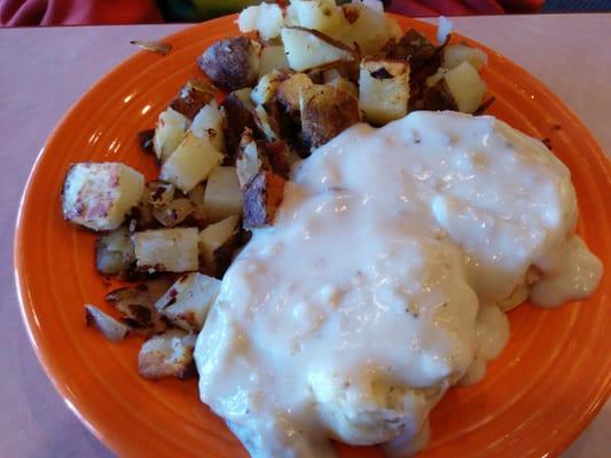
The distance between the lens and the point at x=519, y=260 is 40.6 cm.
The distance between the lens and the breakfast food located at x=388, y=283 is 38.8 cm.
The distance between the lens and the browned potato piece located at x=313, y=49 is 46.6 cm.
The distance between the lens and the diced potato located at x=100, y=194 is 43.1 cm.
